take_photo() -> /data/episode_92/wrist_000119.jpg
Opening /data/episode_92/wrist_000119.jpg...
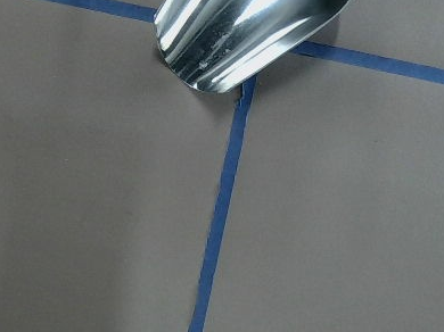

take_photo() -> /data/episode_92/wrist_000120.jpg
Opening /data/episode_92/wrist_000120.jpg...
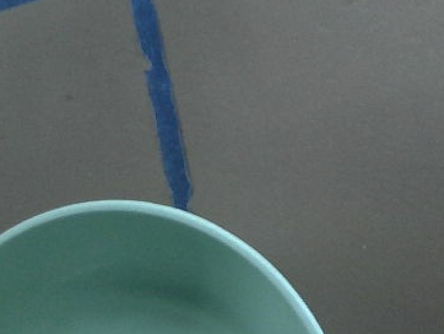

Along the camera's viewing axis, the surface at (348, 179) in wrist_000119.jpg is 373mm out.
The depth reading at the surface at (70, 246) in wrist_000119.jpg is 365mm.
